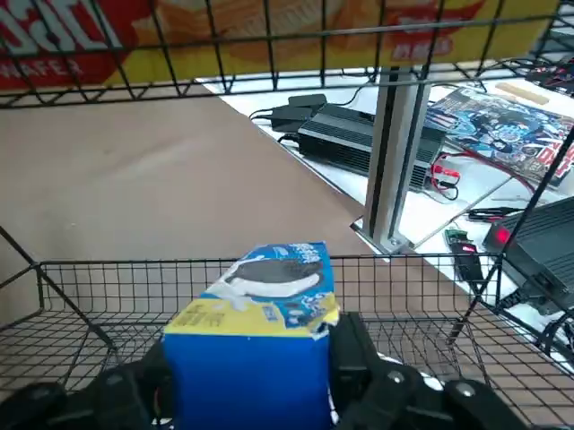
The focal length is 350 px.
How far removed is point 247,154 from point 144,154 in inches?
8.56

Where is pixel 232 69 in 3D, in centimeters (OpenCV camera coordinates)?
(-1.6, -4.1, 9.6)

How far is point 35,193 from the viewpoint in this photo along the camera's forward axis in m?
0.65

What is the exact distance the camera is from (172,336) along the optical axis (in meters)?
0.11

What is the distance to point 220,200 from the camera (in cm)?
59.8

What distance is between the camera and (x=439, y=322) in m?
0.41

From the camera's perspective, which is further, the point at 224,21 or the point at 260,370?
the point at 260,370

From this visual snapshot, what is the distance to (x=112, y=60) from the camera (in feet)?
0.30

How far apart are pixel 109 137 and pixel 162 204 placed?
0.977ft

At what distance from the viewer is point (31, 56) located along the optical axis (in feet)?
0.29

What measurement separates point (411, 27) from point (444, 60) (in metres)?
0.02

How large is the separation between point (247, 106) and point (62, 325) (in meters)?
0.60

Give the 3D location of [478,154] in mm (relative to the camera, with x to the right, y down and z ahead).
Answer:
(350, -119, 640)

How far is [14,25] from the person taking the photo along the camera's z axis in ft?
0.27

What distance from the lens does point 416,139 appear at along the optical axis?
0.40 metres

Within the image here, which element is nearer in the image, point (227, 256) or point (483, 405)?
point (483, 405)

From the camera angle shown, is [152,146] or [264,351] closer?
[264,351]
